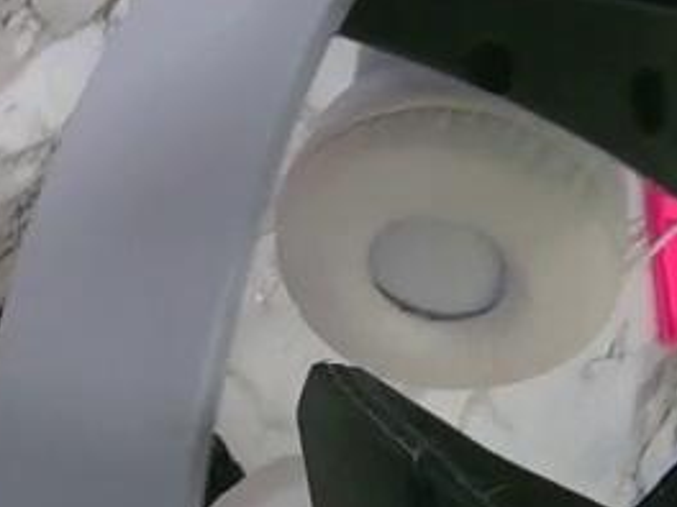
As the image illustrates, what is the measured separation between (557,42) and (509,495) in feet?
0.223

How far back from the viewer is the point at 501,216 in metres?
0.249

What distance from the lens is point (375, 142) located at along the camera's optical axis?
9.67 inches

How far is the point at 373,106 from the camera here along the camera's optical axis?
244mm

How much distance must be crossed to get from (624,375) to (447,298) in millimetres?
278

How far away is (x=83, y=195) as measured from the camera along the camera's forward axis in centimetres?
14.3

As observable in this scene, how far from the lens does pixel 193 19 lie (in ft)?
0.516

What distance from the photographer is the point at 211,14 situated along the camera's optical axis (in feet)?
0.518

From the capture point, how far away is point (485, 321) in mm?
270

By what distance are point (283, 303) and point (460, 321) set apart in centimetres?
18.0

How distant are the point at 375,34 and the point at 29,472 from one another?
0.086 meters

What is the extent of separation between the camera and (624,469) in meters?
0.523

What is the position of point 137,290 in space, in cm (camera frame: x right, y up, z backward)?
(-2.5, -0.5, -13.7)

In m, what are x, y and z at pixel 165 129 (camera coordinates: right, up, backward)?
(-0.023, 0.016, -0.146)

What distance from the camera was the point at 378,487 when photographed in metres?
0.115

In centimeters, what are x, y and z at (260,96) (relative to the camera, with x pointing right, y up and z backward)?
(-1.1, 2.1, -14.7)
